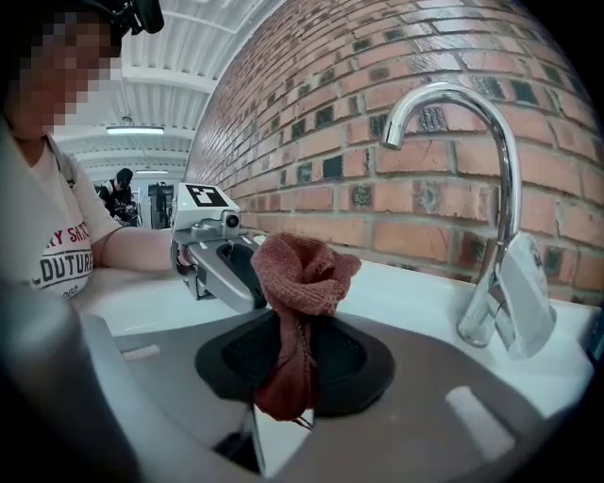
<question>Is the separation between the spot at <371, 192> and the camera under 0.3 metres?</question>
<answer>yes</answer>
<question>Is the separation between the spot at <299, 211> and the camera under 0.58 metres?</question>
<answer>yes</answer>
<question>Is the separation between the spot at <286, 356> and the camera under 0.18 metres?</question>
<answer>yes</answer>
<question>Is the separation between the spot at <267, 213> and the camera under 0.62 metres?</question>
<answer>yes</answer>
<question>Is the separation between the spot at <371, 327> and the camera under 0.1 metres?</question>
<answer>yes</answer>
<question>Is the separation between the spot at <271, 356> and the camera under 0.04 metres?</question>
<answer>no</answer>
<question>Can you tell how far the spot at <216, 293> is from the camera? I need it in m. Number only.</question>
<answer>0.117</answer>
